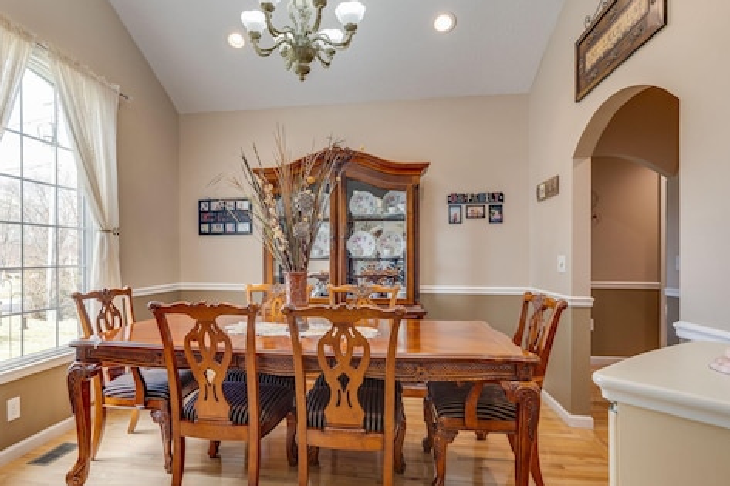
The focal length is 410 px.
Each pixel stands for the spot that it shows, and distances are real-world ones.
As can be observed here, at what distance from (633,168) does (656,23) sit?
112 inches

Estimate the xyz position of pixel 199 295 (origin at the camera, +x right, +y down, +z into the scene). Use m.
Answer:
(-1.69, 0.54, 3.99)

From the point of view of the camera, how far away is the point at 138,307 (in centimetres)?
331

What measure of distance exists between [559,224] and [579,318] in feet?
2.30

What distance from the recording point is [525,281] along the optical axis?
3899 mm

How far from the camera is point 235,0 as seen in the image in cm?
315

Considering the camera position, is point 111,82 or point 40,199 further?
point 111,82

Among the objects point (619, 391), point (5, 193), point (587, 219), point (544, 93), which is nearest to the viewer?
point (619, 391)

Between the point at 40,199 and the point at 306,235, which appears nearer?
the point at 306,235

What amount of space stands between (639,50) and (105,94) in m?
3.31

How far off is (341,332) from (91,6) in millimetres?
3050

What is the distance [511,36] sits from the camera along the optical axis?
351 centimetres

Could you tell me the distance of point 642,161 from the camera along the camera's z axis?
12.3ft

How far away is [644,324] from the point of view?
454cm

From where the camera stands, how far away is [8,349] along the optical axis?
216cm

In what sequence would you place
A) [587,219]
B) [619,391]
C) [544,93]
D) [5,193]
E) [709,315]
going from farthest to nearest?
[544,93]
[587,219]
[5,193]
[709,315]
[619,391]

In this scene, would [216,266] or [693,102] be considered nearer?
[693,102]

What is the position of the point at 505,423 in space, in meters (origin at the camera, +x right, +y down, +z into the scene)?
(0.61, 0.81, 1.87)

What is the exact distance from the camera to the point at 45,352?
93.5 inches

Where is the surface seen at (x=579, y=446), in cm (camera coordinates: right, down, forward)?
(129, 125, 261)

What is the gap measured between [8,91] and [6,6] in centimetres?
53

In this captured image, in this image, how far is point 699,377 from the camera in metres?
0.96

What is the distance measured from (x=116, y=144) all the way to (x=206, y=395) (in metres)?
2.30
